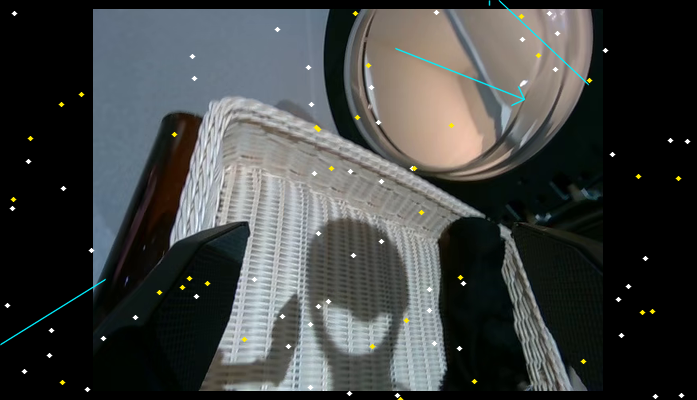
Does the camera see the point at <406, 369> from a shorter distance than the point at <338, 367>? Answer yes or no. No
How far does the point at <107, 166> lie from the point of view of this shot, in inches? 21.1 in
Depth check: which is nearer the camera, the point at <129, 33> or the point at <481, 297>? The point at <481, 297>
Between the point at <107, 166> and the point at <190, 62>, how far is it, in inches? 12.2 in
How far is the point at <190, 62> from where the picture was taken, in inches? 27.7 in
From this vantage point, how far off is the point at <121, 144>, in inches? 22.1 in
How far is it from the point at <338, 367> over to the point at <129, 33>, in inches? 30.9 in
